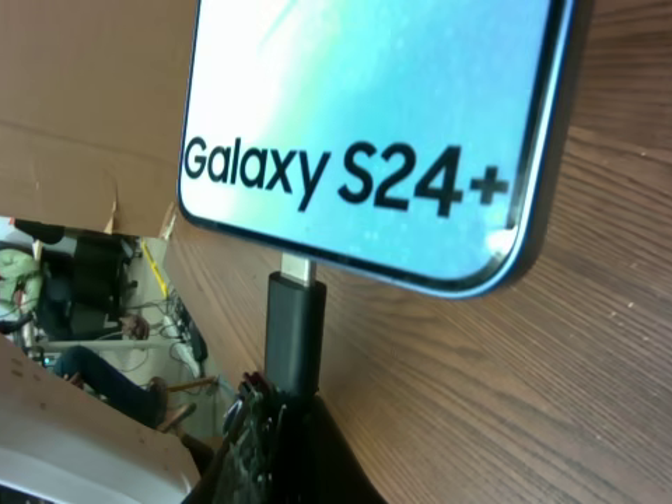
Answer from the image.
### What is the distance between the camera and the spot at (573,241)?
30.3 cm.

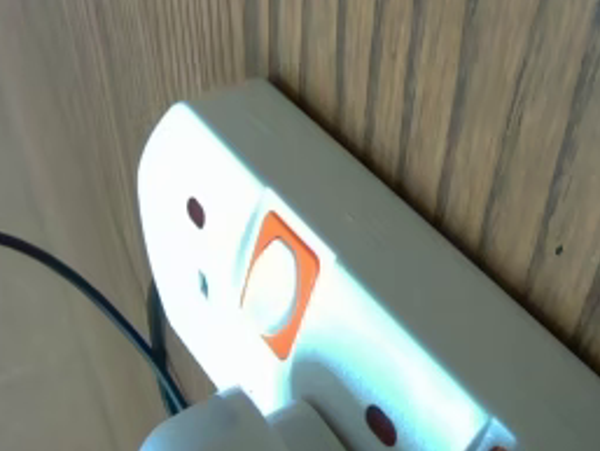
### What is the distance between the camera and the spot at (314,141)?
13.7 cm.

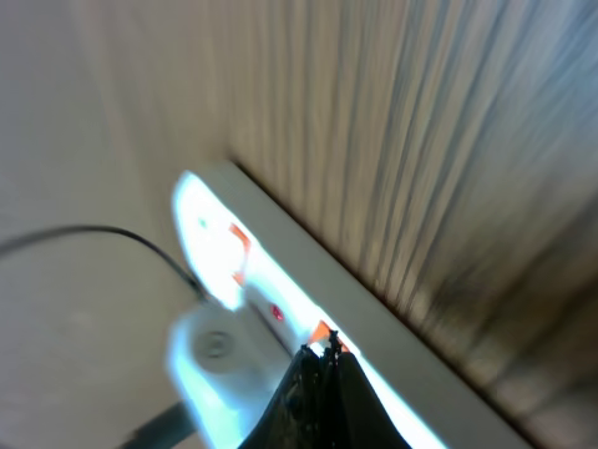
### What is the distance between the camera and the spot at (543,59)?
6.2 cm.

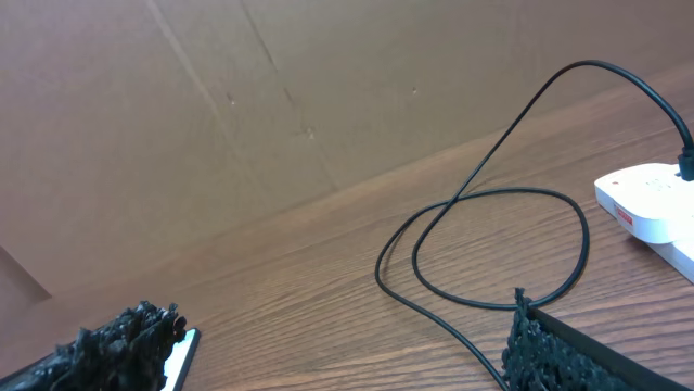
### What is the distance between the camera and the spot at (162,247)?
77.5 cm.

